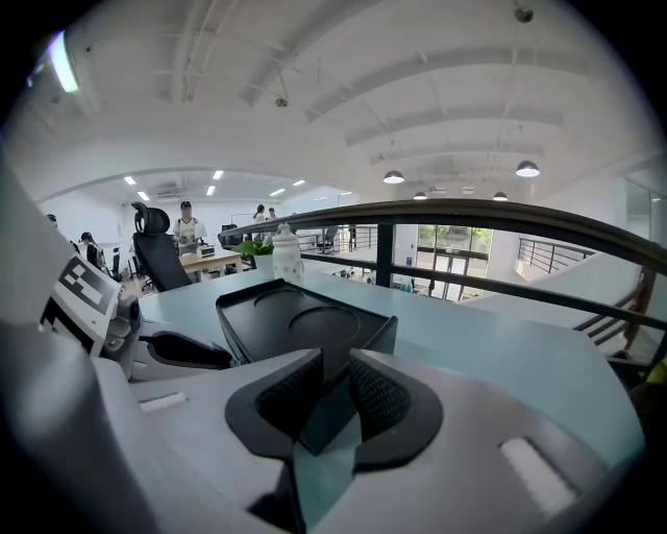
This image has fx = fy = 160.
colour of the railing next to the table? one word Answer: Black
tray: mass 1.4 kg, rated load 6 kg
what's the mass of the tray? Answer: The tray has a mass of 1.4 kg.
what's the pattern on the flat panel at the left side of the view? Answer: black and white blocky squares, like a fiducial marker
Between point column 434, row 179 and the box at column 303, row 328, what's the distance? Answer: 7.5 metres
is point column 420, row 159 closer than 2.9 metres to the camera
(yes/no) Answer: No
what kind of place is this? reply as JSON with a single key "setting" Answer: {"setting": "open-plan office on an upper level"}
